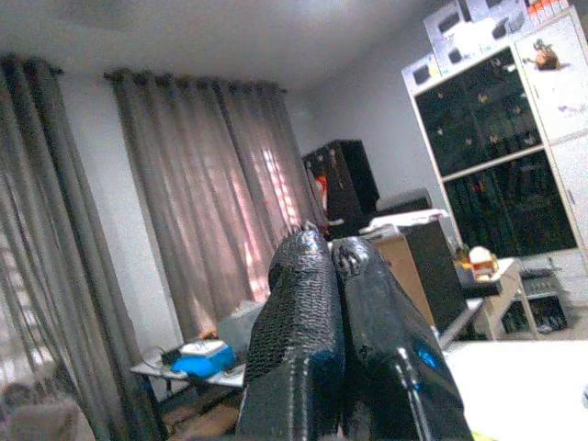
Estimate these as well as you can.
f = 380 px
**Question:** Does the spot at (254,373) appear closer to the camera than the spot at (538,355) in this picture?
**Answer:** Yes.

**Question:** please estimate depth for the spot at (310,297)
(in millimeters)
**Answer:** 68mm.

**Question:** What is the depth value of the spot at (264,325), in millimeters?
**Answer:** 68mm.

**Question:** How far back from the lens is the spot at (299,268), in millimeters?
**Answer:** 77mm.

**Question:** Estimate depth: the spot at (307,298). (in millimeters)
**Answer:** 68mm.

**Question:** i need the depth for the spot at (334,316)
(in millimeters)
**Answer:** 66mm.

